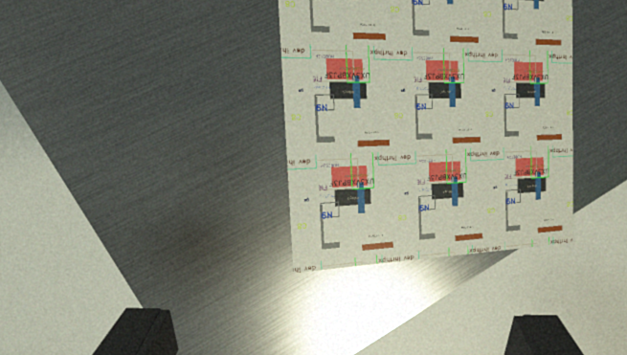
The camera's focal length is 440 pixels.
Q: the point at (557,119) further than 72 centimetres from cam
Return a boolean.
A: False
Q: What's the length of the vector from the point at (566,100) to the point at (465,275), in centimeters?
A: 14.6
Q: Depth of the point at (465,275) from the viewer, in centimeters?
A: 29.5
Q: Tell me the distance between the camera and the point at (563,161). I need it in centimeters.
A: 30.8
Q: Give me the range from the camera to the point at (298,65). I need it in centimeters.
A: 27.0
Q: Report the point-to-point distance between the point at (598,41) and the point at (563,161). I need it in centimeters.
A: 9.2
